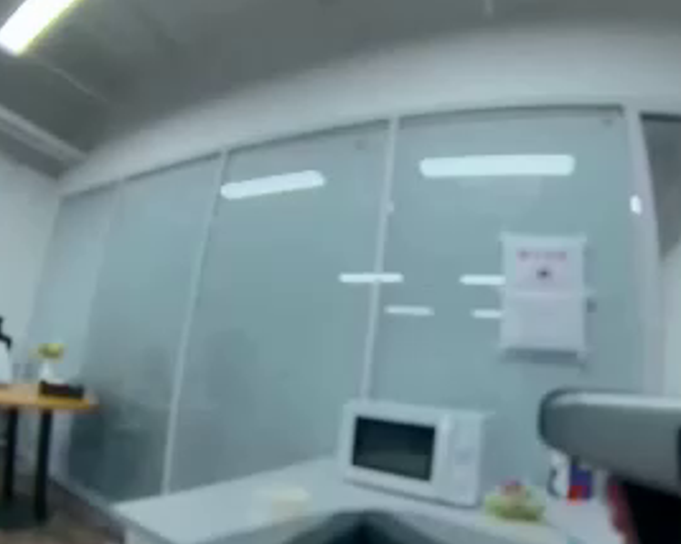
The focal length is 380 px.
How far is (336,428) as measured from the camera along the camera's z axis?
1.48 meters

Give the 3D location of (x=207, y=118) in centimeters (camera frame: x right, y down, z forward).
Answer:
(-90.6, -106.4, 251.8)

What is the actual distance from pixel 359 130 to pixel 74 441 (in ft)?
8.77

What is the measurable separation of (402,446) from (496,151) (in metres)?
1.30

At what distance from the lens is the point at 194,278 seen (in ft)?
6.81

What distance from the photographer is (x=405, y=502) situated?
884mm

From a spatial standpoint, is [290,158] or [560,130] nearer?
[560,130]

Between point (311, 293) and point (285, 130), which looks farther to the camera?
point (285, 130)

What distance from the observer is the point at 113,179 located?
9.131 ft

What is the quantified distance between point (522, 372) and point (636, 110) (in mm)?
1260

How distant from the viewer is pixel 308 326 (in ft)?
5.53

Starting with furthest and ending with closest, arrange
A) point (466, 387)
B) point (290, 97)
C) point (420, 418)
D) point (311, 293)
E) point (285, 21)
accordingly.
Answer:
point (285, 21) > point (290, 97) > point (311, 293) > point (466, 387) > point (420, 418)

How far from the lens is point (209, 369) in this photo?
6.039ft

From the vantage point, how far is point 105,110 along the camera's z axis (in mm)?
3320

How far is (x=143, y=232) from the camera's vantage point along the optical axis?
2429 millimetres

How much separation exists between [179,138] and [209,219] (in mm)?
859

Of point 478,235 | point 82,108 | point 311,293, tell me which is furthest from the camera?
point 82,108

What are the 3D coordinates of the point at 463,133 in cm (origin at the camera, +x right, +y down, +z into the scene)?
(55.7, -64.6, 168.9)

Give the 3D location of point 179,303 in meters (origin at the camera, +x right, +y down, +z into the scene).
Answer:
(-0.912, 0.165, 2.078)

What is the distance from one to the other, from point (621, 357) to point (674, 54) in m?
1.55

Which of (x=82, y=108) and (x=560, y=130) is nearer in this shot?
(x=560, y=130)

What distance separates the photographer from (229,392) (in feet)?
5.74

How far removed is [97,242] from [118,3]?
1855 millimetres
